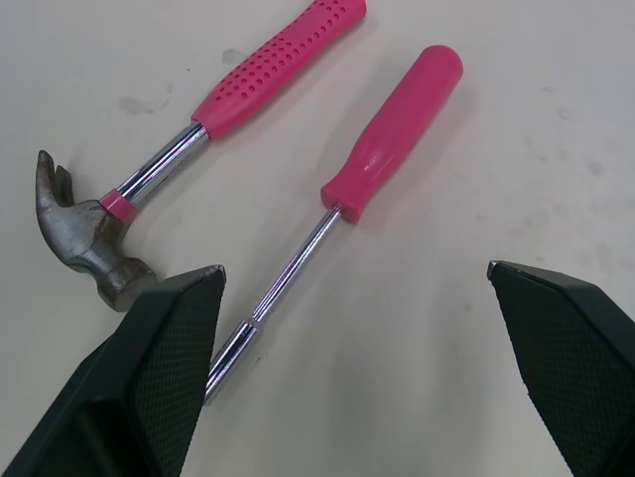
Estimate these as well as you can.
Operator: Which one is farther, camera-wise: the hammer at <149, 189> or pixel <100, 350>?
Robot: The more distant is the hammer at <149, 189>.
